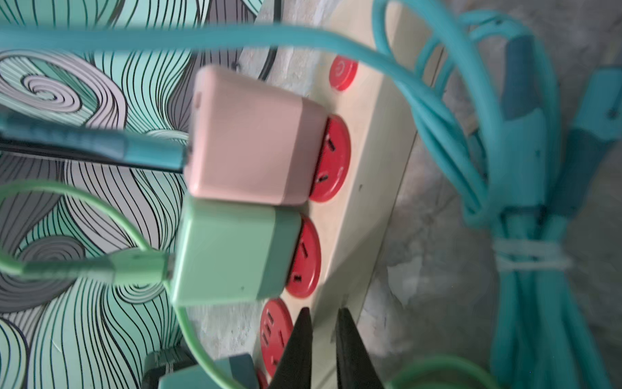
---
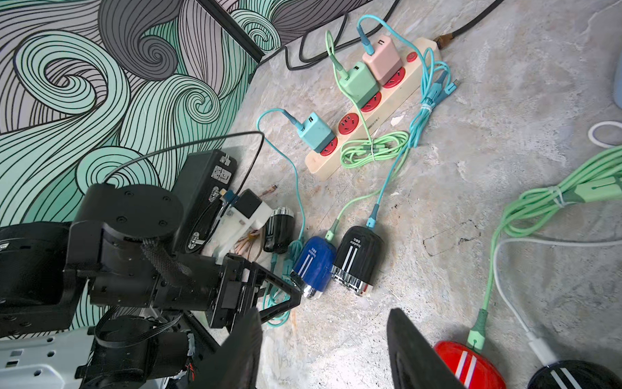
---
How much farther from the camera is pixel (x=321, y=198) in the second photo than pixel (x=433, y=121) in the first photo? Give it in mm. 306 mm.
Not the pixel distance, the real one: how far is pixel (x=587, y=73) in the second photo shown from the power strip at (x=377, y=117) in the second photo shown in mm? 219 mm.
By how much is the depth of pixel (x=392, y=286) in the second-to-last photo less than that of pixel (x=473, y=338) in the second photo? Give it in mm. 90 mm.
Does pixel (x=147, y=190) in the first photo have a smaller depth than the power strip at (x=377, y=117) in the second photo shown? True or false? False.
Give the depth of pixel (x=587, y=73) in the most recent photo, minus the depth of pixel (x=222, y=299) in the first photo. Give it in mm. 119 mm.
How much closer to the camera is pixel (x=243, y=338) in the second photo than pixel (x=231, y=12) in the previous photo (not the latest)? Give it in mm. 251 mm.
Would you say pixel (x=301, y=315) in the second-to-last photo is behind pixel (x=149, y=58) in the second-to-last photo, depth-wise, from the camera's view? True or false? False.
